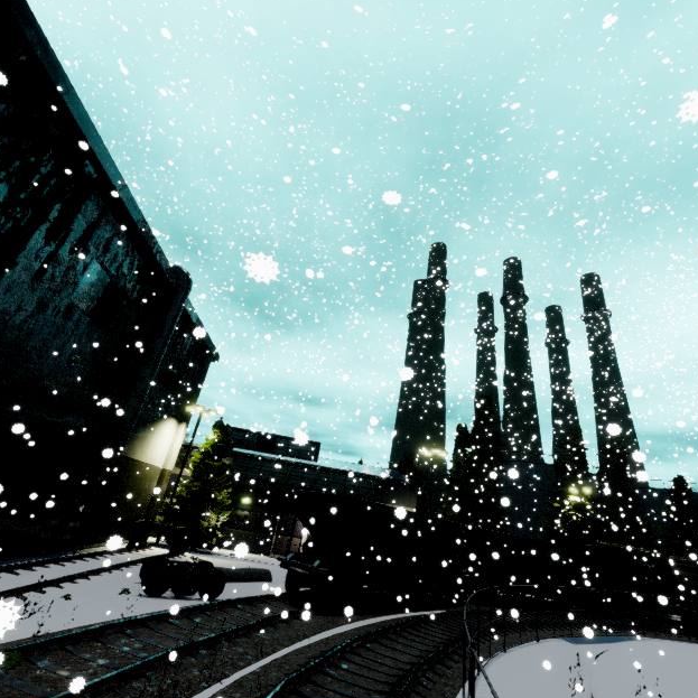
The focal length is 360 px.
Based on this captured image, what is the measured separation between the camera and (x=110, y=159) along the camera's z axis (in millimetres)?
15420

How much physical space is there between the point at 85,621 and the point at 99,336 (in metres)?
13.0

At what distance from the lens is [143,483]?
25904 mm

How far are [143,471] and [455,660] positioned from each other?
23.1m

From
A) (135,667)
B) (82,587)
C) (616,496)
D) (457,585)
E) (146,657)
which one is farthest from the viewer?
(616,496)

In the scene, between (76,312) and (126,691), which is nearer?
(126,691)

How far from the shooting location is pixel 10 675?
629 centimetres

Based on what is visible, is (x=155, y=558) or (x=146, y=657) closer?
(x=146, y=657)

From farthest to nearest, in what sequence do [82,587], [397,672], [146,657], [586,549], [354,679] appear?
[586,549] → [82,587] → [397,672] → [354,679] → [146,657]

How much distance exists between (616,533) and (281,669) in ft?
136

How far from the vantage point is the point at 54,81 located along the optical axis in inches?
481

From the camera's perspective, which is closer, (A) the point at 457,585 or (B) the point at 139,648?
(B) the point at 139,648

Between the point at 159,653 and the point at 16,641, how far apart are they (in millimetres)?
3281

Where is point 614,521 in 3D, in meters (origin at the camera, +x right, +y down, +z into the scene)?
(27.40, 17.86, 36.62)

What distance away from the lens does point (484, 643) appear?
1362 cm

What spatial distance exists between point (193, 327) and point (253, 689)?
24.5 m

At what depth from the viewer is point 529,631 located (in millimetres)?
17089

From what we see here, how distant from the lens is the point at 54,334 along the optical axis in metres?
15.4

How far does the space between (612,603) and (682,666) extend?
1528cm

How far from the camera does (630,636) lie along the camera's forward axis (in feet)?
70.1

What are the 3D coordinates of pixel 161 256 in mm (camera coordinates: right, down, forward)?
(-10802, -5334, 20845)

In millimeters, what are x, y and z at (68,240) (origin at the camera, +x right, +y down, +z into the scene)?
(-11833, -4565, 15286)

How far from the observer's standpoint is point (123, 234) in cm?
1873
